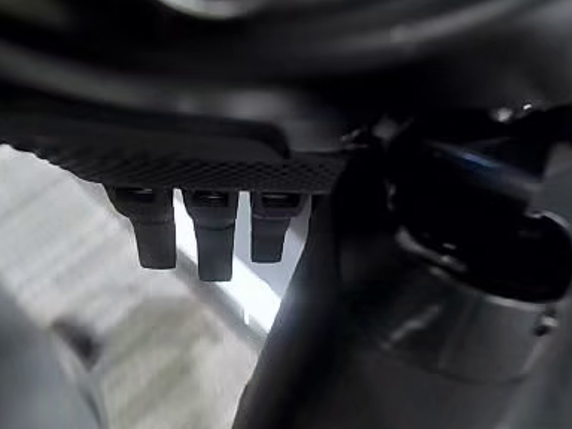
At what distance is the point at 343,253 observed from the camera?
6.3 cm

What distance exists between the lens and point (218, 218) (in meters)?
0.14

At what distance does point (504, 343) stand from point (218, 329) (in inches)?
21.98

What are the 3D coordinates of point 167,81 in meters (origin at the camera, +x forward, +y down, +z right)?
(0.054, -0.015, -0.014)

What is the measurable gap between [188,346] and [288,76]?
1.835ft

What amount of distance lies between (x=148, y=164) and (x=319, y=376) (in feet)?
0.15

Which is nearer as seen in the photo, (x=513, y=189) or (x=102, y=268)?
(x=513, y=189)

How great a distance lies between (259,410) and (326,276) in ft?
0.10

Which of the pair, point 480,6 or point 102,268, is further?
point 102,268

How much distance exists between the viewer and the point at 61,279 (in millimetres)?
553

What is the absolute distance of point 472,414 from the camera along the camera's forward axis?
5.9cm

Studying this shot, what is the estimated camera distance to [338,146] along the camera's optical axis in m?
0.07

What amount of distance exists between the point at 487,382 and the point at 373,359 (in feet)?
0.05

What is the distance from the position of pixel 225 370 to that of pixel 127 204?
49.4cm

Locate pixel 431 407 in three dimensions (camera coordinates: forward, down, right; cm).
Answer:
(5.9, 2.6, 2.0)

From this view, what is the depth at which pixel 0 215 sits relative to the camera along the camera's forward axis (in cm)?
56.0

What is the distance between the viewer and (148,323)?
561 millimetres

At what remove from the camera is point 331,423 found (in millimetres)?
65

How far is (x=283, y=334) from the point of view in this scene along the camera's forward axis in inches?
2.86

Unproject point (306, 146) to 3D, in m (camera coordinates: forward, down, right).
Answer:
(0.066, -0.009, 0.003)
